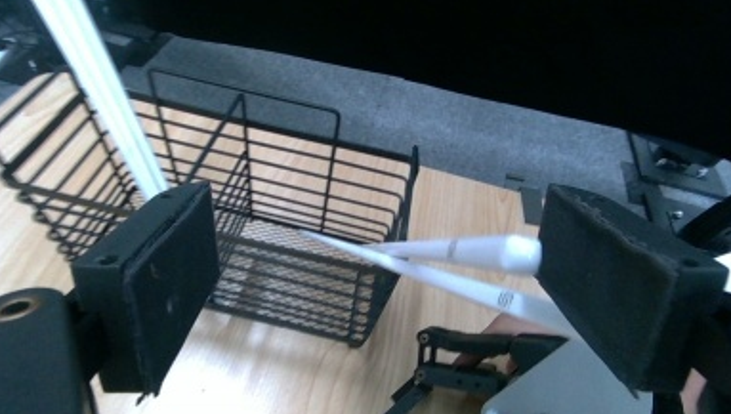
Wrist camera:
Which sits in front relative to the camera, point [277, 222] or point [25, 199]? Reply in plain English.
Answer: Looks like point [25, 199].
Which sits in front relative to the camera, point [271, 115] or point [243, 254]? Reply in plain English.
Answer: Looks like point [243, 254].
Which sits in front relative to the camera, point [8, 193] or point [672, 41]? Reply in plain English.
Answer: Looks like point [8, 193].
